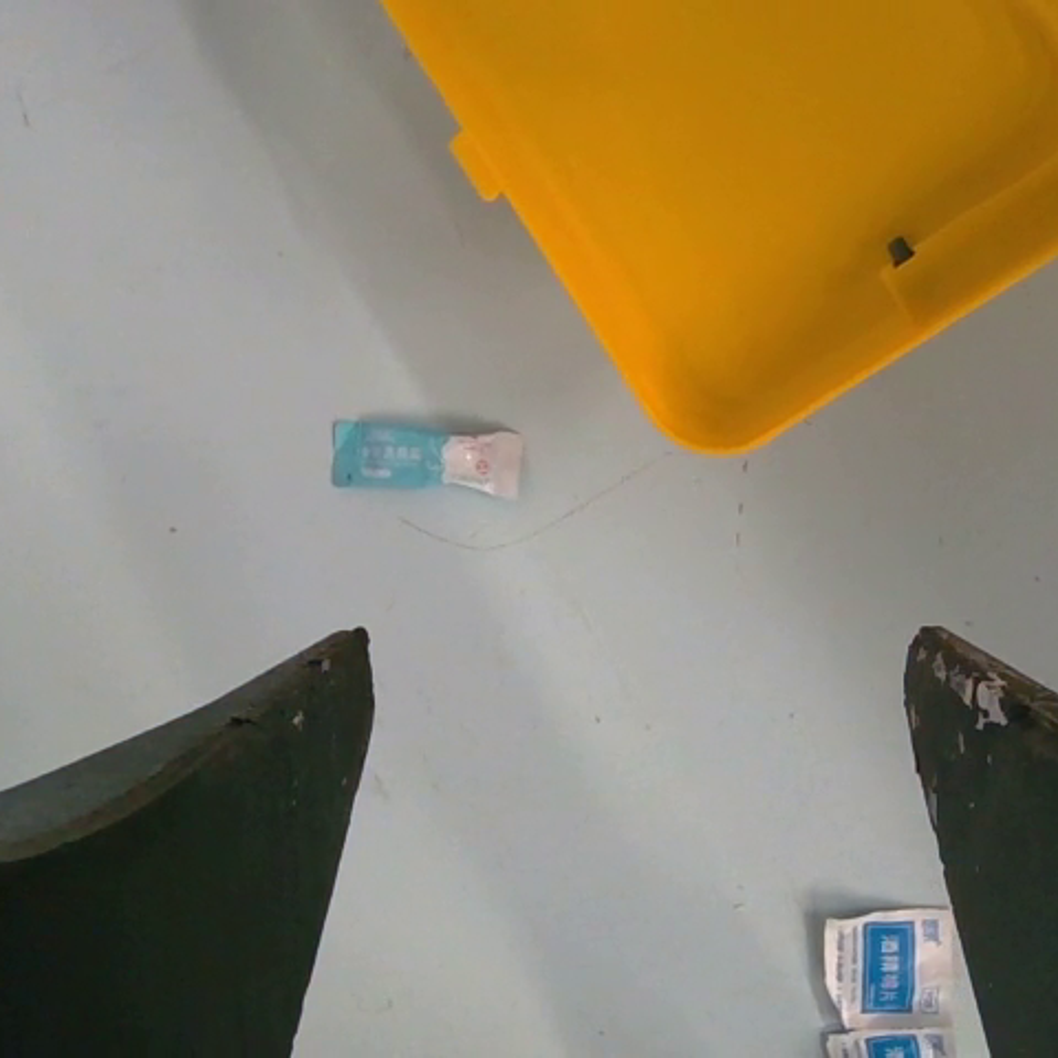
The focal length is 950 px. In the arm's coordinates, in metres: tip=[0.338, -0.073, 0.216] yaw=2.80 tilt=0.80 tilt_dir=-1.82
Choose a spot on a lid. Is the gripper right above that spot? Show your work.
Lid: pixel (785, 170)
Where the gripper would land: (698, 539)
Gap right in the image ≈ 0.029 m
Gap up in the image ≈ 0.110 m
Image right, in the arm's axes = (cos(yaw), sin(yaw)) = (cos(2.80), sin(2.80)) = (-0.942, 0.335)
Image up, in the arm's axes = (-sin(yaw), cos(yaw)) = (-0.335, -0.942)
Move = gap right × image right + gap up × image up = 0.029 × (-0.942, 0.335) + 0.110 × (-0.335, -0.942) = (-0.064, -0.094) m
Target = tip + move = (0.338, -0.073) + (-0.064, -0.094) = (0.274, -0.167) m
Length of the move = √((-0.064)² + (-0.094)²) = 0.114 m
Lined up (within 0.02 m)? 0.114 ≥ 0.02, so no
